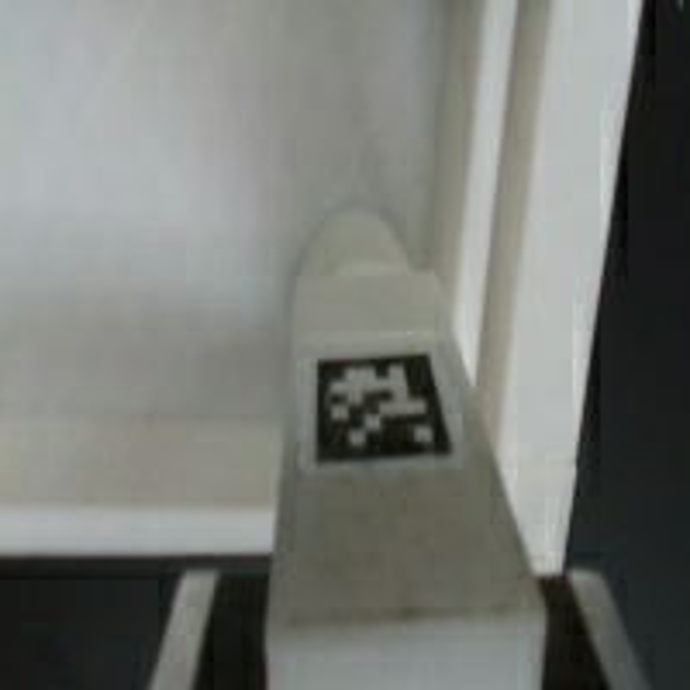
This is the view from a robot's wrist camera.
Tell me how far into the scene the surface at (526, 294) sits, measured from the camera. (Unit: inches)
The camera is 5.0 in from the surface at (526, 294).

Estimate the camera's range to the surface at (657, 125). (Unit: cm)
Approximately 15.1 cm.

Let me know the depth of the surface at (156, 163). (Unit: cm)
13.8 cm.

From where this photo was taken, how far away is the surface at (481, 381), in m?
It's roughly 0.134 m from the lens.

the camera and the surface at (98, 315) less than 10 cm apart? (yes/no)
No

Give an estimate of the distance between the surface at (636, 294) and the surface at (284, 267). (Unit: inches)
4.1 in

